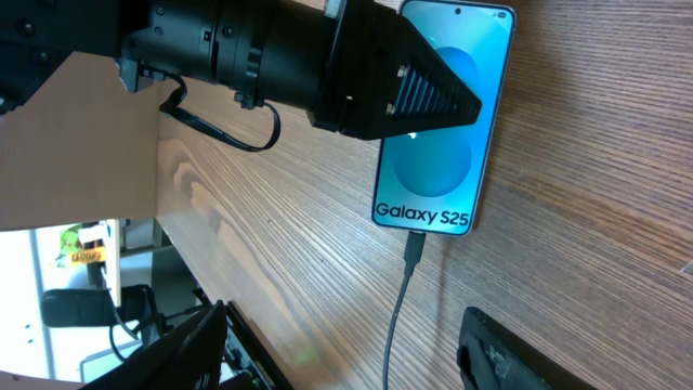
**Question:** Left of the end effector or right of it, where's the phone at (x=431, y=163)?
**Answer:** That's right.

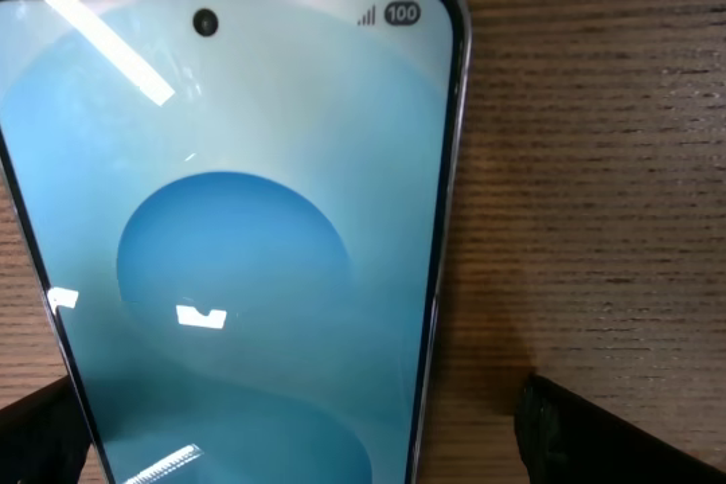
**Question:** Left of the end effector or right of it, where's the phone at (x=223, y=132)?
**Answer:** That's left.

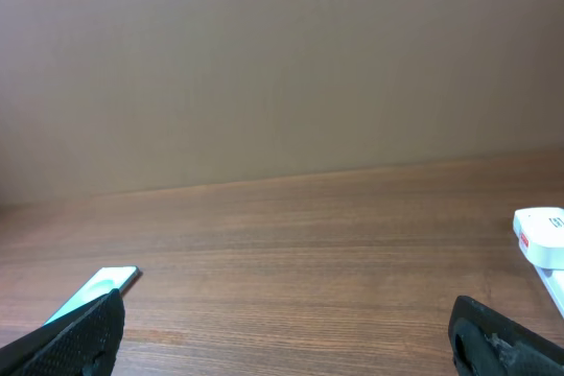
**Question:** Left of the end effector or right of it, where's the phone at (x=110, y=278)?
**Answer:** That's left.

